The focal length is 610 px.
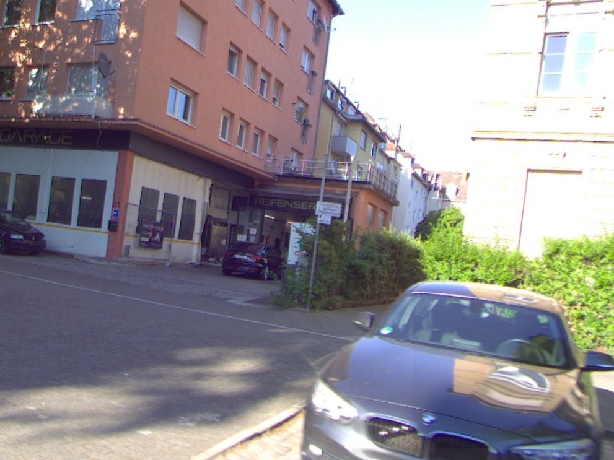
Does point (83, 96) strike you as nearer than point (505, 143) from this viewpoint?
No

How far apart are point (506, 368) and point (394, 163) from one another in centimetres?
6128

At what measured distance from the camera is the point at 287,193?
96.0 ft

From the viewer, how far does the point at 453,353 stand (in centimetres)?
466

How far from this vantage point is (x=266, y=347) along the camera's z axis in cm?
902

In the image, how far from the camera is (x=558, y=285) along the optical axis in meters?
12.2

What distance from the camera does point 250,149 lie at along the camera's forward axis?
29.5 meters

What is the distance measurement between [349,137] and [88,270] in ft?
109

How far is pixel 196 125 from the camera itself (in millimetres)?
24322

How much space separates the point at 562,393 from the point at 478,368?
50 cm

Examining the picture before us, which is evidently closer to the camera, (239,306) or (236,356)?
(236,356)

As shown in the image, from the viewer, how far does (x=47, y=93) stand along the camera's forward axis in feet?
71.1

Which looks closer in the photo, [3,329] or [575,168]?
[3,329]

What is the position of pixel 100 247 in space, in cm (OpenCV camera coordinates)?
(-723, 58, 2056)

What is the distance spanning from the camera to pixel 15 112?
22.3m

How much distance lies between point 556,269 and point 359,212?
1772cm

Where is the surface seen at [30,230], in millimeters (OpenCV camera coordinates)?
(-9517, -3, 19897)

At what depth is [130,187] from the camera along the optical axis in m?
20.8

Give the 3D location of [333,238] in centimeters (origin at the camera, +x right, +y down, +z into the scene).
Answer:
(60, 19, 1517)

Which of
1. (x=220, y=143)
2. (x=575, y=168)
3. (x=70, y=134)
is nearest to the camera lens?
(x=575, y=168)

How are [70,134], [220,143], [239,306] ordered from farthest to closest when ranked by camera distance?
1. [220,143]
2. [70,134]
3. [239,306]

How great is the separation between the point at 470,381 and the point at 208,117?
22.5 m

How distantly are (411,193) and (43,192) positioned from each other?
59921mm
